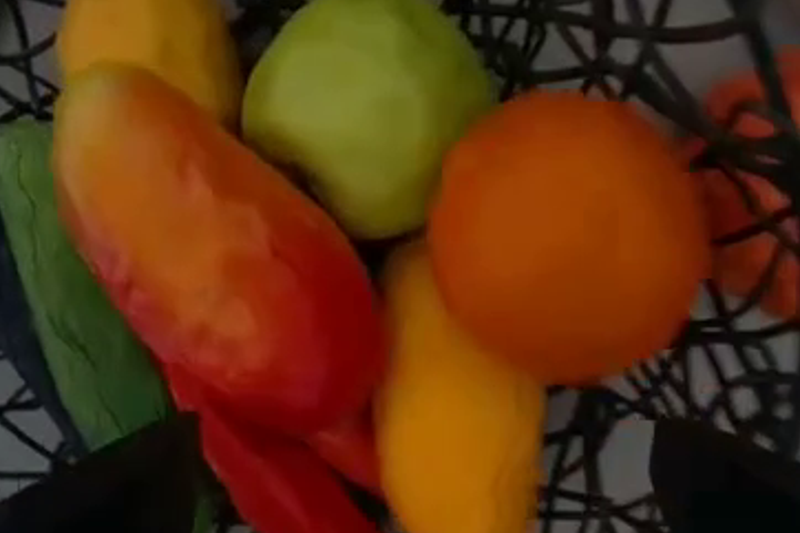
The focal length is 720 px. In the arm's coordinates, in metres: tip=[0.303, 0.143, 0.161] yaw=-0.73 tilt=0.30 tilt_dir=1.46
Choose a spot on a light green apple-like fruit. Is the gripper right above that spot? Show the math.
Light green apple-like fruit: pixel (370, 105)
Where the gripper would land: (473, 358)
Error right in the picture ≈ -0.028 m
Error up in the picture ≈ 0.070 m
Picture right, in the arm's axes = (cos(yaw), sin(yaw)) = (cos(-0.73), sin(-0.73)) = (0.745, -0.667)
Picture up, in the arm's axes = (-sin(yaw), cos(yaw)) = (0.667, 0.745)
Move = error right · picture right + error up · picture up = -0.028 · (0.745, -0.667) + 0.070 · (0.667, 0.745) = (0.026, 0.071) m
Goal = tip + move = (0.303, 0.143) + (0.026, 0.071) = (0.329, 0.214) m
Distance to move = √(0.026² + 0.071²) = 0.076 m
Lined up (within 0.02 m)? 0.076 ≥ 0.02, so no
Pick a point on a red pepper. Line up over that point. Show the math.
Red pepper: pixel (295, 505)
Where the gripper would land: (473, 358)
Error right in the picture ≈ -0.059 m
Error up in the picture ≈ -0.053 m
Picture right, in the arm's axes = (cos(yaw), sin(yaw)) = (cos(-0.73), sin(-0.73)) = (0.745, -0.667)
Picture up, in the arm's axes = (-sin(yaw), cos(yaw)) = (0.667, 0.745)
Move = error right · picture right + error up · picture up = -0.059 · (0.745, -0.667) + (-0.053) · (0.667, 0.745) = (-0.079, 0.000) m
Goal = tip + move = (0.303, 0.143) + (-0.079, 0.000) = (0.224, 0.143) m
Distance to move = √((-0.079)² + 0.000²) = 0.079 m
Lined up before moving (within 0.02 m)? 0.079 ≥ 0.02, so no
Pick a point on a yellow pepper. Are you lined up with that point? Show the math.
Yellow pepper: pixel (454, 439)
Where the gripper would land: (473, 358)
Error right in the picture ≈ -0.005 m
Error up in the picture ≈ -0.025 m
Picture right, in the arm's axes = (cos(yaw), sin(yaw)) = (cos(-0.73), sin(-0.73)) = (0.745, -0.667)
Picture up, in the arm's axes = (-sin(yaw), cos(yaw)) = (0.667, 0.745)
Move = error right · picture right + error up · picture up = -0.005 · (0.745, -0.667) + (-0.025) · (0.667, 0.745) = (-0.020, -0.015) m
Goal = tip + move = (0.303, 0.143) + (-0.020, -0.015) = (0.283, 0.128) m
Distance to move = √((-0.020)² + (-0.015)²) = 0.025 m
Lined up (within 0.02 m)? 0.025 ≥ 0.02, so no
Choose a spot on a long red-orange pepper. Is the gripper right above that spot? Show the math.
Long red-orange pepper: pixel (217, 257)
Where the gripper would land: (473, 358)
Error right in the picture ≈ -0.066 m
Error up in the picture ≈ 0.030 m
Picture right, in the arm's axes = (cos(yaw), sin(yaw)) = (cos(-0.73), sin(-0.73)) = (0.745, -0.667)
Picture up, in the arm's axes = (-sin(yaw), cos(yaw)) = (0.667, 0.745)
Move = error right · picture right + error up · picture up = -0.066 · (0.745, -0.667) + 0.030 · (0.667, 0.745) = (-0.029, 0.066) m
Goal = tip + move = (0.303, 0.143) + (-0.029, 0.066) = (0.274, 0.209) m
Distance to move = √((-0.029)² + 0.066²) = 0.072 m
Lined up (within 0.02 m)? 0.072 ≥ 0.02, so no
